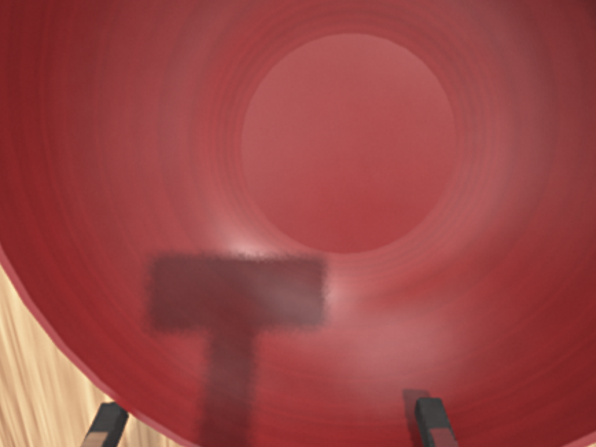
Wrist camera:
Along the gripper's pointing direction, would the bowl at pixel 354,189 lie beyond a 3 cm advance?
Yep.

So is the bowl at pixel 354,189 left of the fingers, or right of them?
My answer: right.

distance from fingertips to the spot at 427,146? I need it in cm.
The gap is 9.2 cm.

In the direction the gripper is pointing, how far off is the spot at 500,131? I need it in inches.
Roughly 1.7 in.

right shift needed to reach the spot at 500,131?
Yep.

